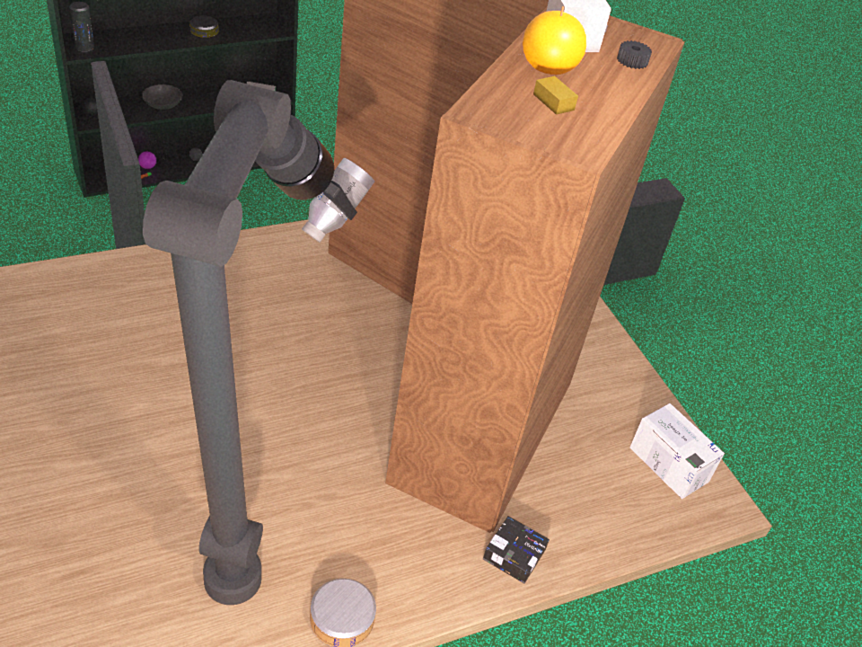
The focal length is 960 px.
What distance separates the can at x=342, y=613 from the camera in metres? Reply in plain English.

Estimated at 1.24 m.

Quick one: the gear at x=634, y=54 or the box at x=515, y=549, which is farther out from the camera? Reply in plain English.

Looks like the box.

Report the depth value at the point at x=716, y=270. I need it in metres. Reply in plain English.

About 3.22 m.

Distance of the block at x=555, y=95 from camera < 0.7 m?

no

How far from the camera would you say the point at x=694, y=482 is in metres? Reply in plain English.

Maybe 1.46 m.

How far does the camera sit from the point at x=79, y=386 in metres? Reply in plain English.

1.49 m from the camera.

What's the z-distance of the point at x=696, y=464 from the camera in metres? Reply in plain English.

Somewhere near 1.44 m.

